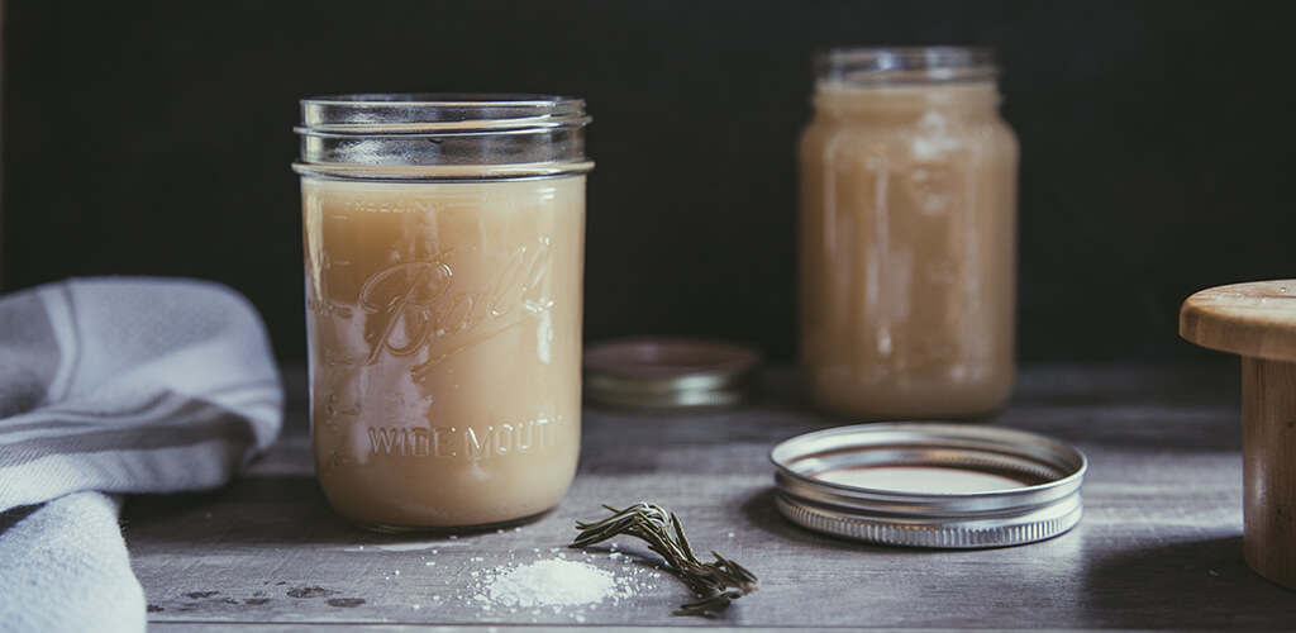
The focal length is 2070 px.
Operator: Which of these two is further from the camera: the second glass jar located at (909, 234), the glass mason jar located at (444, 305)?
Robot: It's the second glass jar.
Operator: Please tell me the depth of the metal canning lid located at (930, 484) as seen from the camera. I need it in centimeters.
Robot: Looks like 62.2 centimeters.
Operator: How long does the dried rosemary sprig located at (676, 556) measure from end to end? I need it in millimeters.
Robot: Probably 50 millimeters.
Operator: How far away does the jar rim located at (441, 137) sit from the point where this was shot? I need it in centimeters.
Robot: The jar rim located at (441, 137) sits about 57.5 centimeters away.
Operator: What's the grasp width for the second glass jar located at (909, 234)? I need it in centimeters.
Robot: Approximately 7.4 centimeters.
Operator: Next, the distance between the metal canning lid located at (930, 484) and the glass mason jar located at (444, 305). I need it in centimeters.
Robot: Roughly 15.8 centimeters.
